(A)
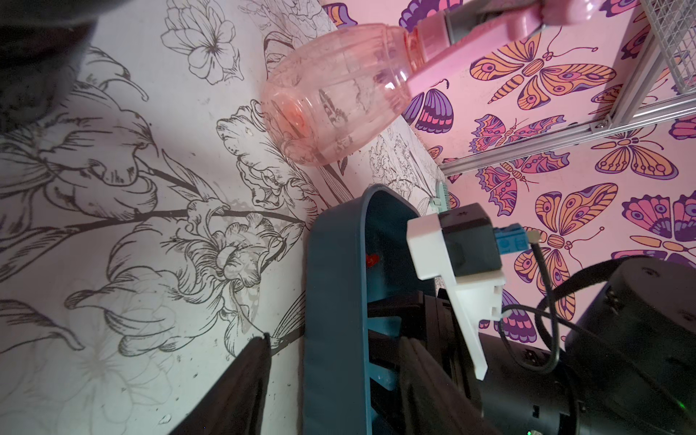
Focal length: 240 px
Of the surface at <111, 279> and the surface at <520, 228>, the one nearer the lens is the surface at <111, 279>.
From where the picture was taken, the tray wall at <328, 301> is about 7 in away.
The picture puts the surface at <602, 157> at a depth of 24 in.
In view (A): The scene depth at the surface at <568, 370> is 6 in.
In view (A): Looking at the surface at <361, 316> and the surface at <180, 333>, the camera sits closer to the surface at <180, 333>.
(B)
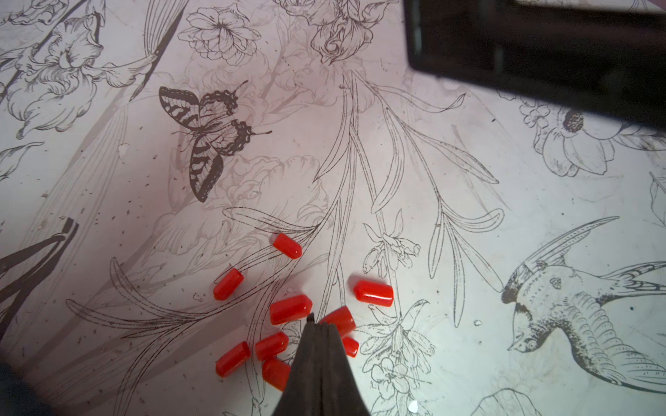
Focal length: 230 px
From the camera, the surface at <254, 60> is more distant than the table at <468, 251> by 1 in.
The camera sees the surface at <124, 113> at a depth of 7 in.
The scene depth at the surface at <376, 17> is 8 in.
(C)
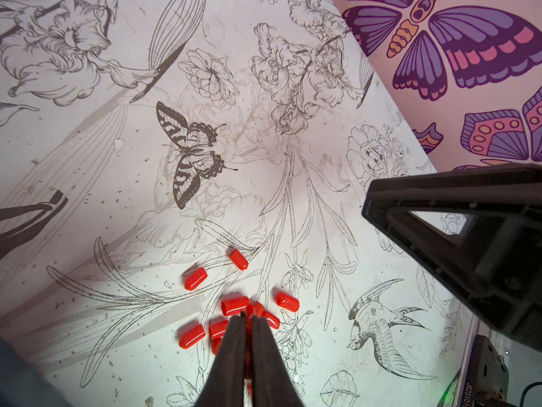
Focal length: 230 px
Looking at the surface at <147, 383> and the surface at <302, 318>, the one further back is the surface at <302, 318>.
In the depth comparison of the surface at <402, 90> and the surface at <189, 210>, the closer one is the surface at <189, 210>.
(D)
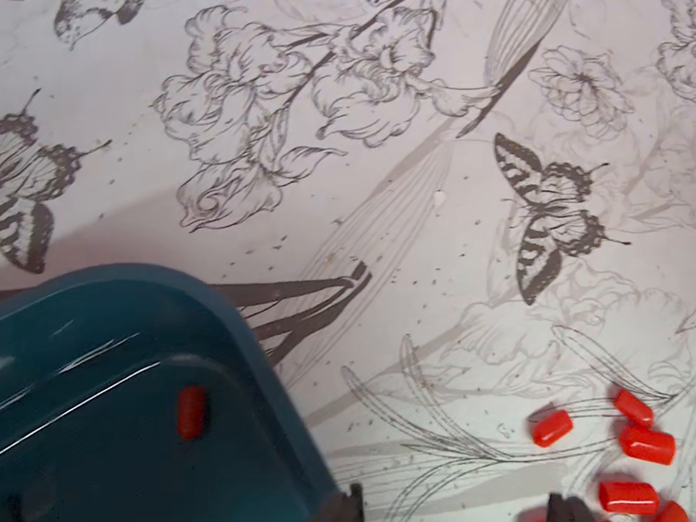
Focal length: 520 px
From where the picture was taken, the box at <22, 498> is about 9 in away.
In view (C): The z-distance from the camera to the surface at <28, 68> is 6 in.
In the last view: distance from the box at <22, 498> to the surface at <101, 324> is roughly 3 in
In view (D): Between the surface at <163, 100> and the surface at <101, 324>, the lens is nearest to the surface at <101, 324>.
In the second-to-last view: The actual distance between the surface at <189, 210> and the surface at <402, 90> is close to 18 in.
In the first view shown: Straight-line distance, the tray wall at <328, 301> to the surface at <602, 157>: 33 in.
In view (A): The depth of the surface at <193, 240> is 6 in.
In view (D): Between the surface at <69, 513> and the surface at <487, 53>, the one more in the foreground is the surface at <69, 513>.
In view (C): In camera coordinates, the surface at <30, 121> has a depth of 6 in.
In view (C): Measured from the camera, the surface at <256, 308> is 8 in away.
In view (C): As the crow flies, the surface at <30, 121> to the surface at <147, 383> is 7 in.
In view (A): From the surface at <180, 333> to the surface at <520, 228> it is 7 in.
